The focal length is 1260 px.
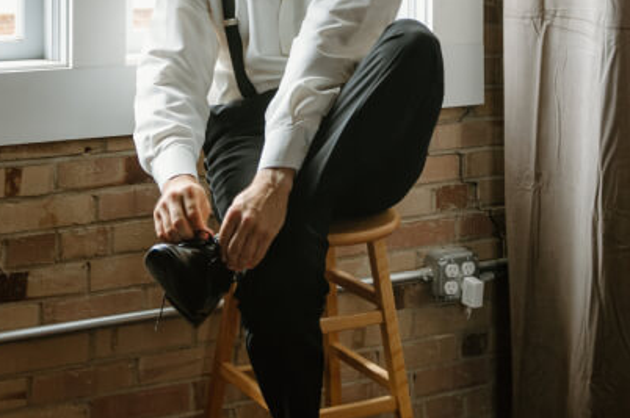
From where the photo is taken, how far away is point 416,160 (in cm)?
222

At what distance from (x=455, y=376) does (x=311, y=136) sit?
1.10 m

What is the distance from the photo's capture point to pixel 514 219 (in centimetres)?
286

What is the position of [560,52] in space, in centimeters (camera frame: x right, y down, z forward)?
(52, -33, 268)

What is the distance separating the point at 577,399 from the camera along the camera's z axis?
2.72 metres

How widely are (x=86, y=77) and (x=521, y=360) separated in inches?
46.5

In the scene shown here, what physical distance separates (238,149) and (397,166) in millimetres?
317

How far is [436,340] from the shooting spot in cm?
299

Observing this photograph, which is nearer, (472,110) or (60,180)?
(60,180)

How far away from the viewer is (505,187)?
290cm

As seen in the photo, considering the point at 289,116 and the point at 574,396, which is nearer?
the point at 289,116

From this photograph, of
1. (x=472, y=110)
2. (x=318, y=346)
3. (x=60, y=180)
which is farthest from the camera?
(x=472, y=110)

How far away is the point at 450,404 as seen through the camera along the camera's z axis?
305 cm

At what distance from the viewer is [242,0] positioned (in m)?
2.35

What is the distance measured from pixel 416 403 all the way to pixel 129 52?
3.48 feet

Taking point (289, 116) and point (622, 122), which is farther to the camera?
point (622, 122)

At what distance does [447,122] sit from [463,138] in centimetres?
6

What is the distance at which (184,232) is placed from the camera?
207 cm

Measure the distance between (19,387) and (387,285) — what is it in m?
0.76

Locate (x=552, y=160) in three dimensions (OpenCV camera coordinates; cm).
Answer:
(51, -11, 274)

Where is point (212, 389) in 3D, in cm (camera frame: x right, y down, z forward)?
(-20, 35, 248)

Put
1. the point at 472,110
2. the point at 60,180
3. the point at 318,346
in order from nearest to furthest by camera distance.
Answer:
1. the point at 318,346
2. the point at 60,180
3. the point at 472,110

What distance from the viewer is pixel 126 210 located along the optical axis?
8.43ft
